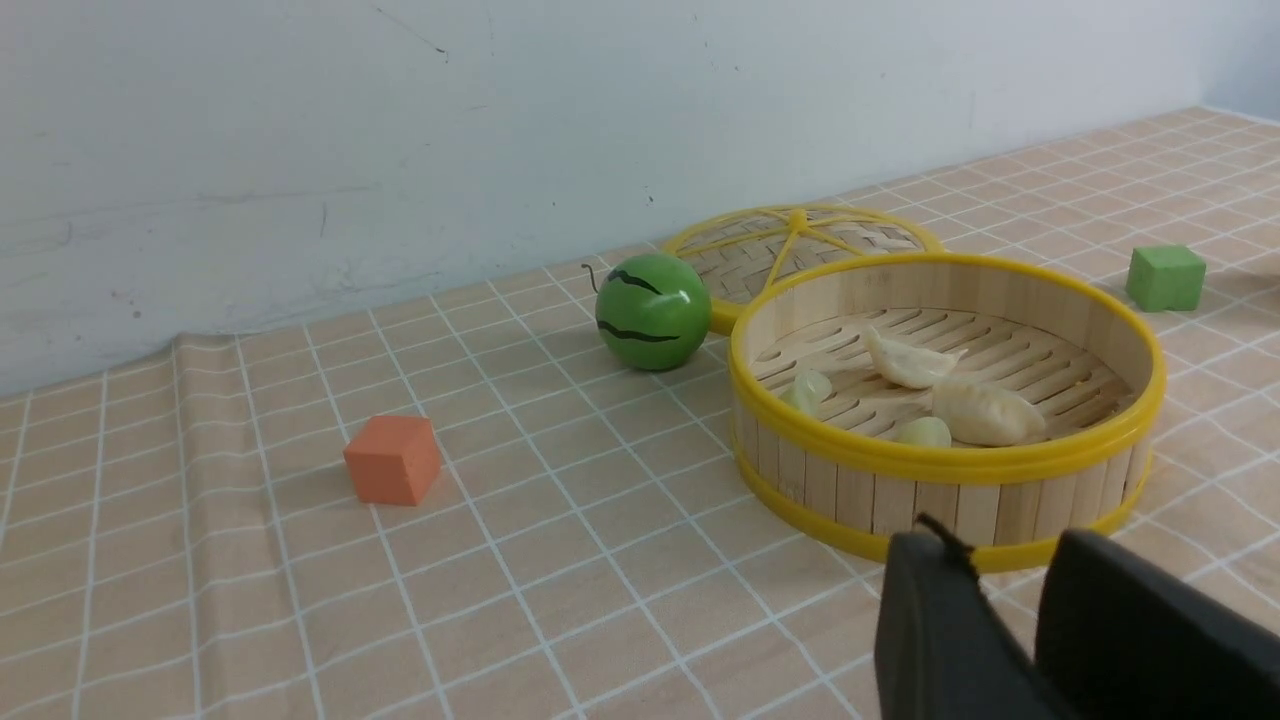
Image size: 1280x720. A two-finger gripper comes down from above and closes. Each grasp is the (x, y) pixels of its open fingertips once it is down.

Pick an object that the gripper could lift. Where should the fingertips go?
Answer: [[343, 501], [447, 449]]

